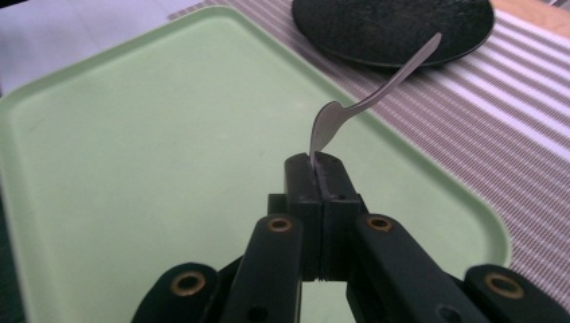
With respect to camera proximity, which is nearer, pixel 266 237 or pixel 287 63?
pixel 266 237

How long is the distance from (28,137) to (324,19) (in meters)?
0.313

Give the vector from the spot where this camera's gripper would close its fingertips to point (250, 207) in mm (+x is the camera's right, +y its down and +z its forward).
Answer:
(-33, 27, 101)

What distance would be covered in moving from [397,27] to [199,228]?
0.285m

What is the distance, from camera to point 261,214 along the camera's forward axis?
0.686 ft

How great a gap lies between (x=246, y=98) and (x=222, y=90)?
0.028m

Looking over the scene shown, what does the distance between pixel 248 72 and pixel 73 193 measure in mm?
186

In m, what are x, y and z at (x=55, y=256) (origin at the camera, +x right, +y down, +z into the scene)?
(-0.159, 0.066, 0.202)

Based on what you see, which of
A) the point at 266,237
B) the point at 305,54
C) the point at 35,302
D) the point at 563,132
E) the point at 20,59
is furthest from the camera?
the point at 20,59

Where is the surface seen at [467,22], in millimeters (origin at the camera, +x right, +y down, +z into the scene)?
(187, -142, 297)

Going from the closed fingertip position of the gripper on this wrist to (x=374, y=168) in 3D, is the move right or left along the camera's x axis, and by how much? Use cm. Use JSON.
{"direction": "right", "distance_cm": 6.0}

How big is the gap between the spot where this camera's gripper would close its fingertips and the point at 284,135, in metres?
0.138

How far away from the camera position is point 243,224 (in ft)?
0.677

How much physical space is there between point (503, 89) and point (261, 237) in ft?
0.972

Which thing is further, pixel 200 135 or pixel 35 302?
pixel 200 135

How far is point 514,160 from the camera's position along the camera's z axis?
22.4cm

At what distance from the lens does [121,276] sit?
19.2 centimetres

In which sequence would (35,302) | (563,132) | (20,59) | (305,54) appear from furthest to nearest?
(20,59)
(305,54)
(563,132)
(35,302)

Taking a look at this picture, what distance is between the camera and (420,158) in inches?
8.57

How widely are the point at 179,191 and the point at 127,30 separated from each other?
0.822 feet

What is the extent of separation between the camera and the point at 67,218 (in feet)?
0.712

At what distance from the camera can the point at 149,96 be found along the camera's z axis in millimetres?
285

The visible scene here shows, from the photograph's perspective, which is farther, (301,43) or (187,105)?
(301,43)

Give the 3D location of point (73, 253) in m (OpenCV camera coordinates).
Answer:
(-0.147, 0.064, 0.202)

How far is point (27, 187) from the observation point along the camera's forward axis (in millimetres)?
233

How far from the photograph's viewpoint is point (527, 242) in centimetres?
19.0

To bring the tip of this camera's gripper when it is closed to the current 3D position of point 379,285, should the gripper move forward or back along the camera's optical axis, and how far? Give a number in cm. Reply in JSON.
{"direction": "back", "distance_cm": 5.5}
